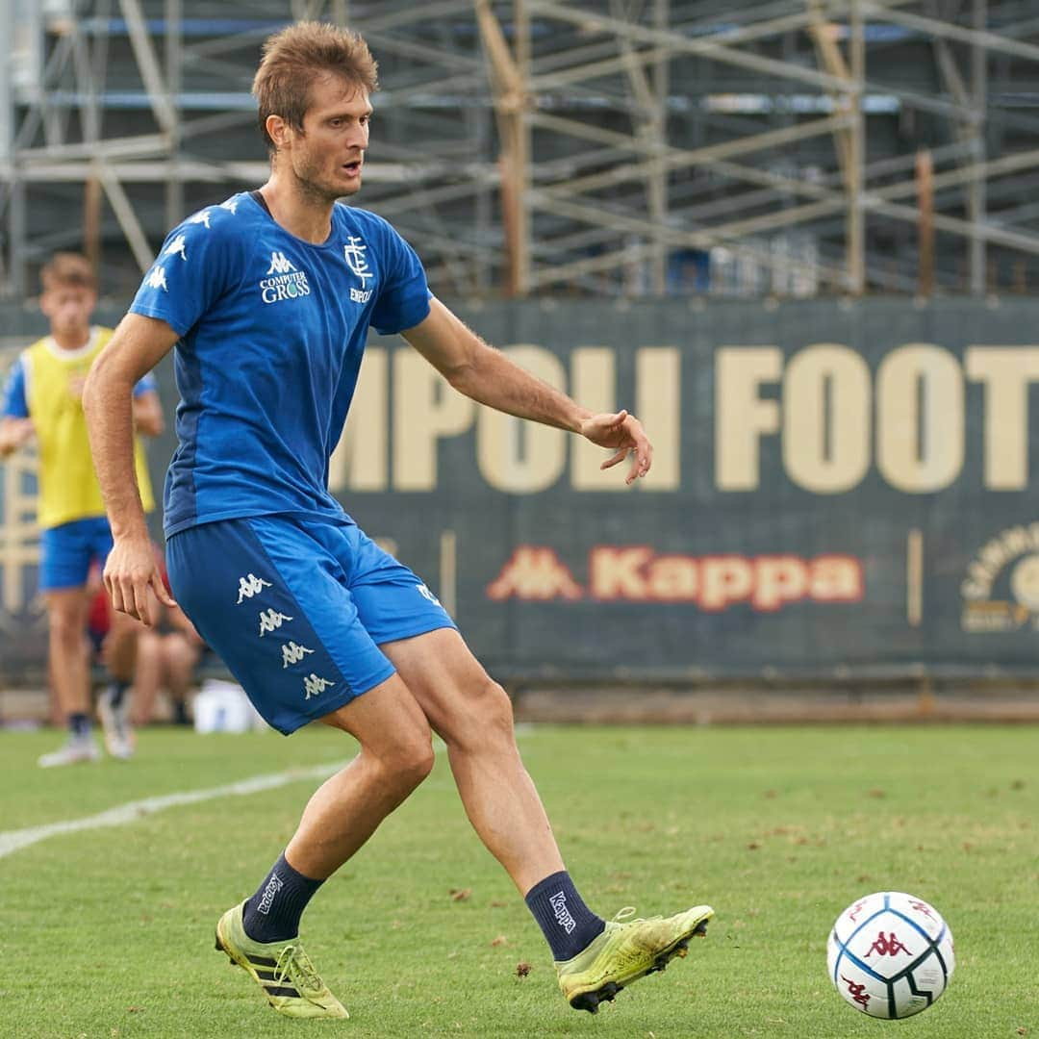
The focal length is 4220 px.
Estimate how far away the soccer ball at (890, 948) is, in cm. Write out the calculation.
Opposite edges: (826, 956), (955, 956)
Physical span: about 28.7 cm
Span in the image = 955 - 826 = 129 px
Depth = focal length * physical span / span in the image = 4220 * 28.7 / 129 = 938.9 cm
